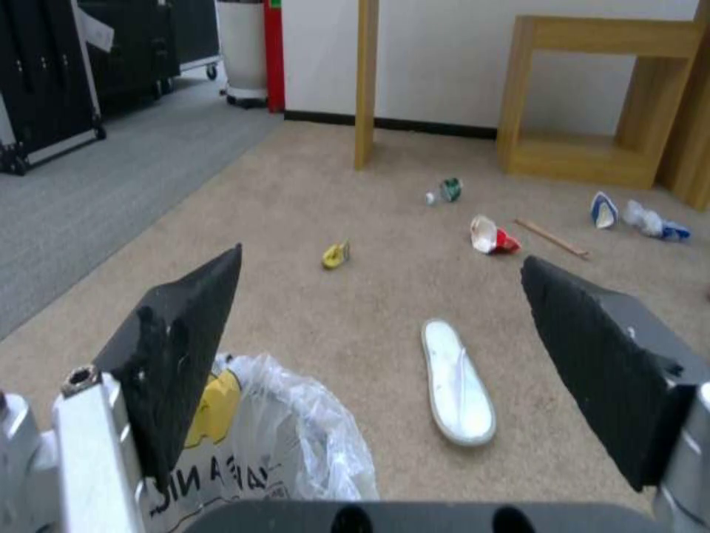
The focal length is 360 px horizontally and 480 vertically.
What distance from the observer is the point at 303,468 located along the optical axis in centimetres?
30.8

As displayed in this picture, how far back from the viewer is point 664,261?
3.505 ft

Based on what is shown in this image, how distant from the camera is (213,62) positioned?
3196mm

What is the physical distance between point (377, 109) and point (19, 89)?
161.4 cm

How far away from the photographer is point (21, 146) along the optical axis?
4.602ft

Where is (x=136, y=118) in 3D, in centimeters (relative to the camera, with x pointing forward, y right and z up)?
(215.6, -131.9, 68.5)

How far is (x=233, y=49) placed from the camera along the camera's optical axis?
2.286 metres

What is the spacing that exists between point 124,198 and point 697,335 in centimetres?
174.9

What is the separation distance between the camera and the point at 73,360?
730 mm

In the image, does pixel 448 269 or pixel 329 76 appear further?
pixel 329 76

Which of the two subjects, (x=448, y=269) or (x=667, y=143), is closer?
(x=448, y=269)

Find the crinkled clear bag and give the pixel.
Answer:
(296, 437)

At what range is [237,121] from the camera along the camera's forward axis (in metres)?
2.146

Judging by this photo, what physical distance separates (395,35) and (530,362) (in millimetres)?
1634

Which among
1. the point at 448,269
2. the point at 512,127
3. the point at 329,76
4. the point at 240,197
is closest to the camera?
the point at 448,269

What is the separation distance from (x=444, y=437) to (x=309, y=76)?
1.864m

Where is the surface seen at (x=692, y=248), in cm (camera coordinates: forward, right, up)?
(113.5, 108.0, 5.1)

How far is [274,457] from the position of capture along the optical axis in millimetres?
329
